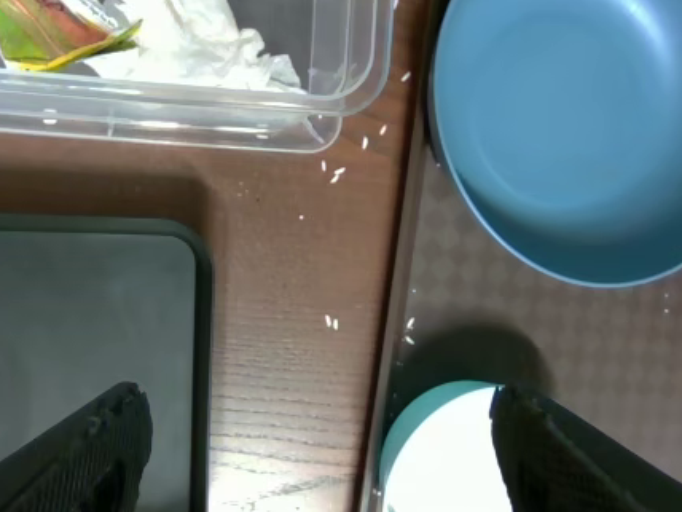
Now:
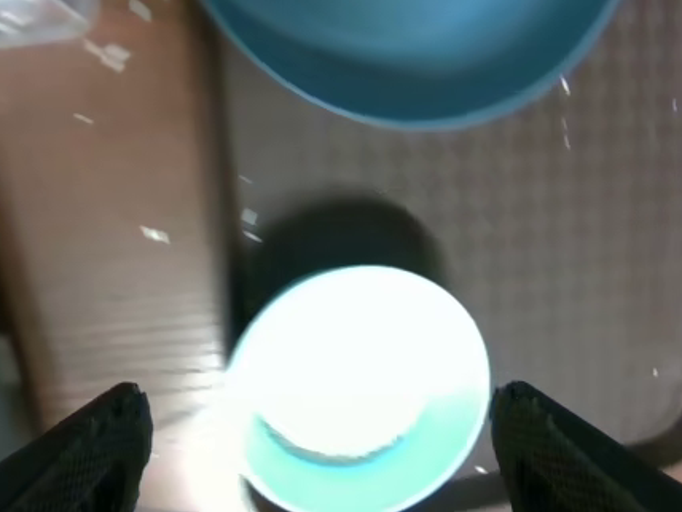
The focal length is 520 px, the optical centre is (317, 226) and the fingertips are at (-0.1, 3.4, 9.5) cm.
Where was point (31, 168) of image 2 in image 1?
[250, 246]
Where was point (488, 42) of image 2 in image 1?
[622, 222]
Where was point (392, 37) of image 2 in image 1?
[554, 204]
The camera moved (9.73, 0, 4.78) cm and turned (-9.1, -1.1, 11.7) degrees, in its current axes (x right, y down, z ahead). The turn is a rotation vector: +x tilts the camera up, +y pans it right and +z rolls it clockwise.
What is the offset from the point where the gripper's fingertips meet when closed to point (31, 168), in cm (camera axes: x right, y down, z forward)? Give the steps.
In image 1: (250, 246)
Lens distortion: small
Corrected for the turn = (250, 246) rotated by (9.1, 1.1, -11.7) degrees = (257, 176)
Disparity in x = 257 - 31 = 226 px
Pixels from centre = 257 - 317 = -60 px
Depth = (focal length * move right - pixels from centre * move ahead) / disparity = (520 * 9.73 - (-60) * 4.78) / 226 = (5059.6 - (-286.8)) / 226 = 5346.4 / 226 = 23.7 cm
Right of the camera ~ -13.2 cm
Down from the camera ~ -2.7 cm
From the fingertips = (right, down, depth) - fingertips = (-13.2, -2.7, 23.7) - (-0.1, 3.4, 9.5) = (-13.1, -6.1, 14.2) cm
Would closing now pinch that exact spot? no
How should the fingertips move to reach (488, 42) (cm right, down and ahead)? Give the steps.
In image 1: (622, 222)
Lens distortion: small
Corrected for the turn = (622, 222) rotated by (9.1, 1.1, -11.7) degrees = (627, 73)
Disparity in x = 627 - 488 = 139 px
Pixels from centre = 627 - 317 = 310 px
Depth = (focal length * move right - pixels from centre * move ahead) / disparity = (520 * 9.73 - 310 * 4.78) / 139 = (5059.6 - 1481.8) / 139 = 3577.8 / 139 = 25.7 cm
Right of the camera = (x - centre x) * depth / focal length = (488 - 317) * 25.7 / 520 = 8.5 cm
Down from the camera = (y - centre y) * depth / focal length = (42 - 226) * 25.7 / 520 = -9.1 cm
From the fingertips = (right, down, depth) - fingertips = (8.5, -9.1, 25.7) - (-0.1, 3.4, 9.5) = (8.6, -12.5, 16.2) cm
Would closing now pinch that exact spot? no
